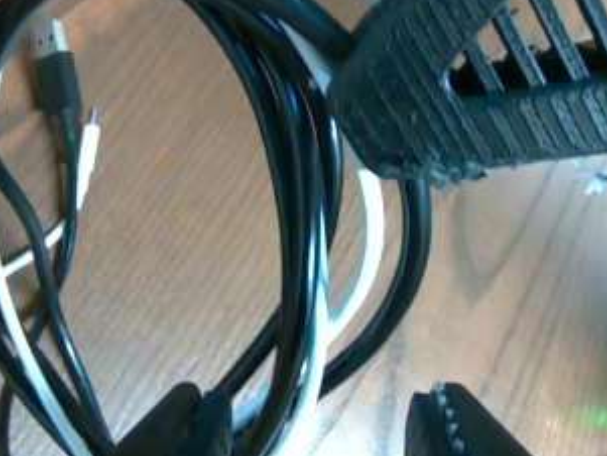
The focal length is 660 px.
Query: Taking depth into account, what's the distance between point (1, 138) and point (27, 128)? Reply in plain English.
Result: From point (1, 138) to point (27, 128) it is 10 millimetres.
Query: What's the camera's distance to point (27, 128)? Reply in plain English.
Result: Along the camera's viewing axis, point (27, 128) is 247 millimetres out.
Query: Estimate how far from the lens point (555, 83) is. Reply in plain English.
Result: The distance from the camera to point (555, 83) is 80 millimetres.
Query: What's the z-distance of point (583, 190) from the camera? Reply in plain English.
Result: From where the picture was taken, point (583, 190) is about 416 millimetres away.
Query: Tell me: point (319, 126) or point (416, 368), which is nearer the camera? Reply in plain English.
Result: Of point (319, 126) and point (416, 368), nearest the camera position is point (319, 126).
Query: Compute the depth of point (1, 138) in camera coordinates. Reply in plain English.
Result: The distance from the camera to point (1, 138) is 242 millimetres.
